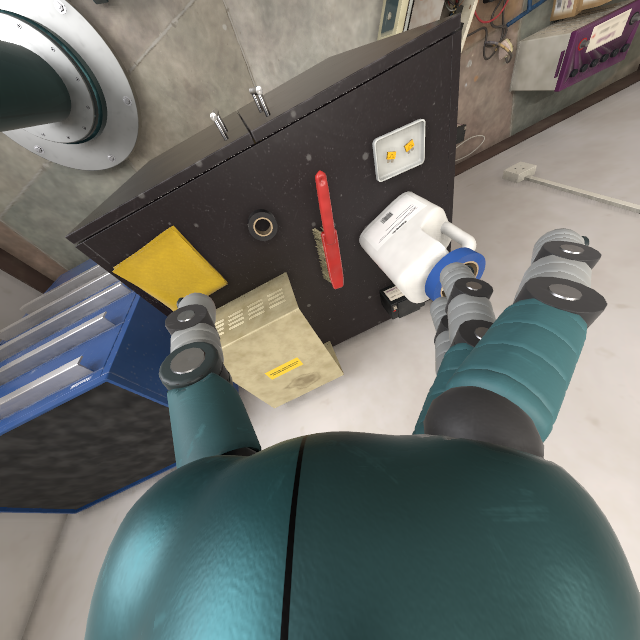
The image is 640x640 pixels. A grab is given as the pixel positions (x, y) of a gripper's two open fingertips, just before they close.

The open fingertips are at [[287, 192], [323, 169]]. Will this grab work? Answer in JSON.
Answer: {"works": false, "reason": "off_balance"}

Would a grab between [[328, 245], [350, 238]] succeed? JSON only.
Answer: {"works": false, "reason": "finger_hits_object"}

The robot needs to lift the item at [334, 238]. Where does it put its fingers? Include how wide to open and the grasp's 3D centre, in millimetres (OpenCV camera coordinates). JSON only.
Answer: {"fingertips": [[316, 240], [339, 232]], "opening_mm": 57, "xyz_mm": [18, -193, 548]}

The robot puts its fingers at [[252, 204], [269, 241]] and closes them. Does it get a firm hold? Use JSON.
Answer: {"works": true}

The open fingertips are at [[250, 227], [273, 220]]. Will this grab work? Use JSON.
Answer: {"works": false, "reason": "too_narrow"}

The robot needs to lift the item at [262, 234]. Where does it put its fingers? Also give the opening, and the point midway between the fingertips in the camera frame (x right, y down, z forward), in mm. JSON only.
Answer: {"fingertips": [[244, 228], [280, 219]], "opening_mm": 81, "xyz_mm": [-127, -211, 523]}

